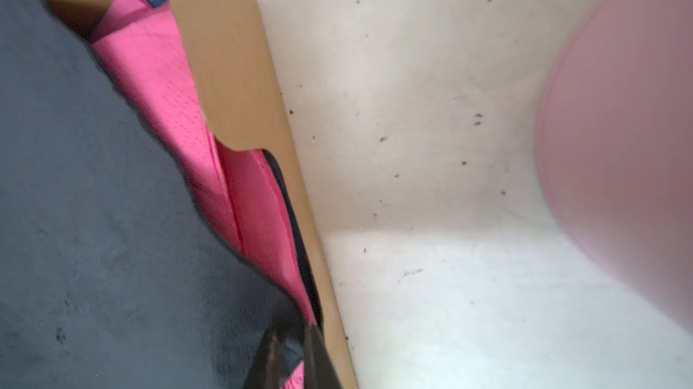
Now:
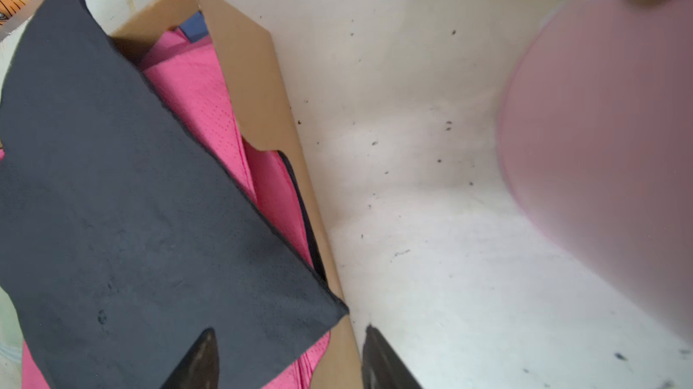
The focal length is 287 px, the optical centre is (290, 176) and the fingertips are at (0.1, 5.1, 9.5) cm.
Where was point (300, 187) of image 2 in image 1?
[290, 192]
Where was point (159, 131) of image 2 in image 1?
[112, 121]
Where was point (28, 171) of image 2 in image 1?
out of view
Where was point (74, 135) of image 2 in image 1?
[15, 125]
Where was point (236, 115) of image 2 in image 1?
[204, 103]
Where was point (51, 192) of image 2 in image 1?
out of view
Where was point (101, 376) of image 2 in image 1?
out of view
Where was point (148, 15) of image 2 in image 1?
out of view
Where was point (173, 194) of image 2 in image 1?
[132, 201]
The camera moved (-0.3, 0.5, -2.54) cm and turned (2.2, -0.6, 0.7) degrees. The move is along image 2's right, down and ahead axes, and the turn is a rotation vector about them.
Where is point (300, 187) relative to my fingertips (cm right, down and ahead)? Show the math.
Same point in image 1: (290, 192)
Lens distortion: small
Corrected for the turn = (290, 192) rotated by (-2.2, 0.6, -0.7) degrees = (293, 203)
Parallax in y = 203 - 187 = 16 px
Pixels from centre = 203 - 176 = 27 px
Depth = (focal length × move down - pixels from centre × move ahead) / parallax = (287 × 0.5 - 27 × (-2.54)) / 16 = (143.5 - (-68.58)) / 16 = 212.08 / 16 = 13.3 cm
Right of the camera = (x - centre x) × depth / focal length = (300 - 290) × 13.3 / 287 = 0.5 cm
Down from the camera = (y - centre y) × depth / focal length = (187 - 176) × 13.3 / 287 = 0.5 cm
From the fingertips = (right, down, depth) - fingertips = (0.5, 0.5, 13.3) - (0.1, 5.1, 9.5) = (0.4, -4.6, 3.8) cm
Between the fingers? no
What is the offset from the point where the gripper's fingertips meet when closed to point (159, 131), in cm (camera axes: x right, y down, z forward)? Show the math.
Same point in image 1: (112, 121)
Lens distortion: small
Corrected for the turn = (112, 121) rotated by (-2.2, 0.6, -0.7) degrees = (117, 135)
Parallax in x = 117 - 159 = -42 px
Pixels from centre = 117 - 290 = -173 px
Depth = (focal length × move right - pixels from centre × move ahead) / parallax = (287 × (-0.3) - (-173) × (-2.54)) / (-42) = (-86.1 - 439.42) / (-42) = -525.52 / (-42) = 12.5 cm
Right of the camera = (x - centre x) × depth / focal length = (159 - 290) × 12.5 / 287 = -5.7 cm
Down from the camera = (y - centre y) × depth / focal length = (131 - 176) × 12.5 / 287 = -2.0 cm
From the fingertips = (right, down, depth) - fingertips = (-5.7, -2.0, 12.5) - (0.1, 5.1, 9.5) = (-5.8, -7.1, 3.0) cm
Between the fingers? no
